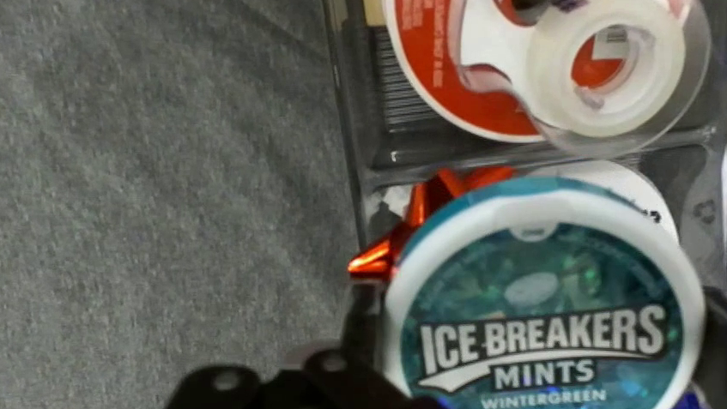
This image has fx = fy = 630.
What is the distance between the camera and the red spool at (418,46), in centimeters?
20.2 cm.
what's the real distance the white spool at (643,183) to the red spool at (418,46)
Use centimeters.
10.3 cm.
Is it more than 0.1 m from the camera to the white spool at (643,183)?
Yep.
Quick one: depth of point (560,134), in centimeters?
19.9 cm.
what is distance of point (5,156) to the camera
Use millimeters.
274 mm.
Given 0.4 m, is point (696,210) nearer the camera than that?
Yep.
